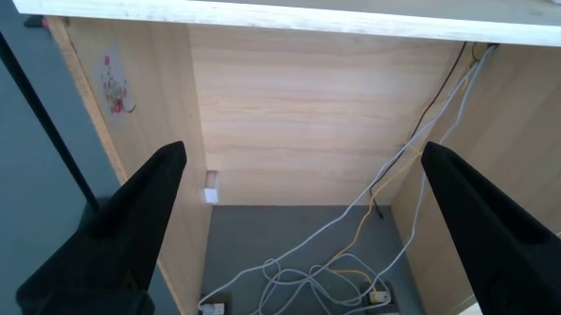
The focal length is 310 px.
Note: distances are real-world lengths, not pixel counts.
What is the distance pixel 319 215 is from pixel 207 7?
106.7 cm

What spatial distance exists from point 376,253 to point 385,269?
64 millimetres

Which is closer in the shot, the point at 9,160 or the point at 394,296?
the point at 394,296

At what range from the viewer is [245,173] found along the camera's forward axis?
3.648 ft

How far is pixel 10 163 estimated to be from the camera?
4.197 feet

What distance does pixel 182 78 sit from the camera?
70.9 cm

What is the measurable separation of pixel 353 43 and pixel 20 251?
1231 millimetres

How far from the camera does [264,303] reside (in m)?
1.024

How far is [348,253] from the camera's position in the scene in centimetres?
114.2

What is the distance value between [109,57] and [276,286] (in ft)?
2.961

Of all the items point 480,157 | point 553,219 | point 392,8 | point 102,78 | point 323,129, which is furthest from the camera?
point 323,129

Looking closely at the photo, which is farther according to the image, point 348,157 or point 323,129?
point 348,157

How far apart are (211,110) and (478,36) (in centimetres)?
73.6

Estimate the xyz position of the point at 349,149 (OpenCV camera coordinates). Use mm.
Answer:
(234, -22, 1065)

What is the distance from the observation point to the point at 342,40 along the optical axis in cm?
79.7

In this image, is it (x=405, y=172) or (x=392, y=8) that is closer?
(x=392, y=8)

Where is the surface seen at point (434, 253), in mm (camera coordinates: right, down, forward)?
(491, 307, 996)

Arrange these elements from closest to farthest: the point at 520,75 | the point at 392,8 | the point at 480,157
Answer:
the point at 392,8
the point at 520,75
the point at 480,157

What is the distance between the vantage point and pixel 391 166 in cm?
112.4

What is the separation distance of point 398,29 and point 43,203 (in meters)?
1.340

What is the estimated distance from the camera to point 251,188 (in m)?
1.175

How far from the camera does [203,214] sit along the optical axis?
103.1 centimetres

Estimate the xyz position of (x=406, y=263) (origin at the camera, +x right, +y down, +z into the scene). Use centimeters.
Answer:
(45.9, 38.6, 114.0)
